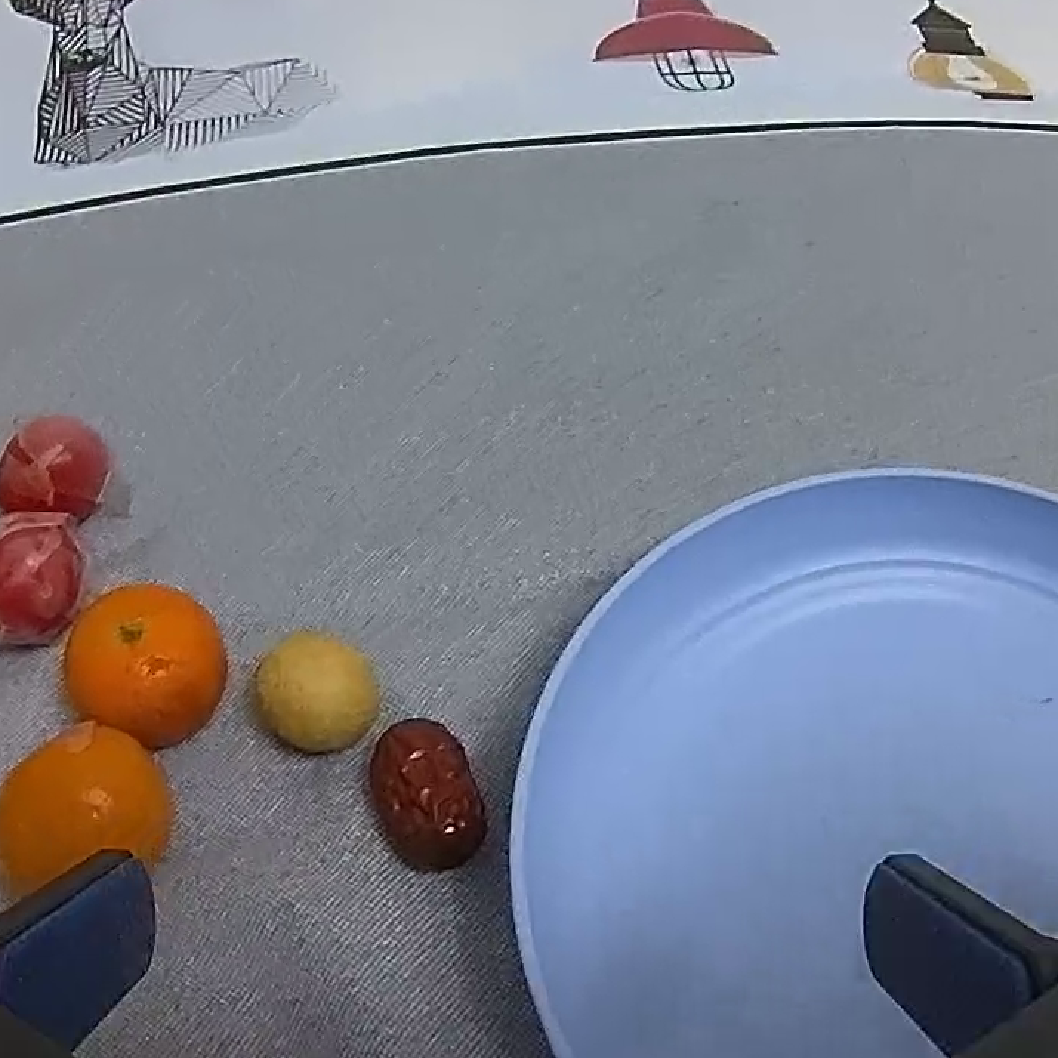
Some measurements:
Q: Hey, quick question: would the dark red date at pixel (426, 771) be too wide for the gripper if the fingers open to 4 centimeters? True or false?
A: False
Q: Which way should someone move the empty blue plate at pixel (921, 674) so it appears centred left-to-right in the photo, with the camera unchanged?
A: left
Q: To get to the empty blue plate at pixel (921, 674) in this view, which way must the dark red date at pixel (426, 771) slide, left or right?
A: right
